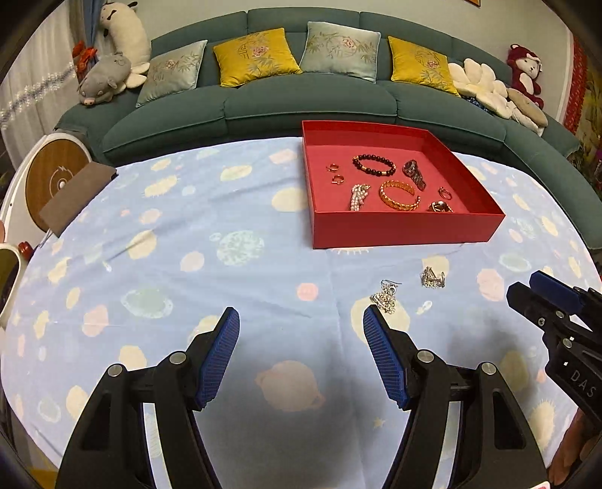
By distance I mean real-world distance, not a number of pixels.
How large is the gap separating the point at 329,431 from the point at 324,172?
0.31 m

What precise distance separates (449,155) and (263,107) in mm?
723

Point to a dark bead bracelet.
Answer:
[373, 165]

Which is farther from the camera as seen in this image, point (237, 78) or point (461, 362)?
point (237, 78)

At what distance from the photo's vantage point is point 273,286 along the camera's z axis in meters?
0.21

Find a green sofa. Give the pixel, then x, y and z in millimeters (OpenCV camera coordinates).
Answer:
(301,101), at (-5, -578, 756)

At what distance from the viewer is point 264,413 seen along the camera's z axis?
5.49 inches

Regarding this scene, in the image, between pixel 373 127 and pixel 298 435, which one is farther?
pixel 373 127

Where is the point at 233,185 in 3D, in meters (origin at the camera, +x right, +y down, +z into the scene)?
(-0.097, -0.095, 0.310)

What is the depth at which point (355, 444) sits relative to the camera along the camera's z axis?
0.12m

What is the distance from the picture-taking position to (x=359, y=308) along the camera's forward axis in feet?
0.63

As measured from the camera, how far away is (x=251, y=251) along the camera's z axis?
9.27 inches

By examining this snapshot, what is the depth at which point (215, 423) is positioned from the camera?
13.1 centimetres

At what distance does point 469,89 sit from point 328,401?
5.215ft

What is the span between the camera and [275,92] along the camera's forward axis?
0.77 meters

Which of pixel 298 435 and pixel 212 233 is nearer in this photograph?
pixel 298 435

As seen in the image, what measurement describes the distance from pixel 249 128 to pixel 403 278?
33.77 inches

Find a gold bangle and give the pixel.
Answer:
(398, 195)

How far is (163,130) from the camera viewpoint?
0.76m

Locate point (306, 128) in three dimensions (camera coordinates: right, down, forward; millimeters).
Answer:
(7, -208, 351)

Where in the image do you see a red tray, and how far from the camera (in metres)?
[406,225], 0.211 metres
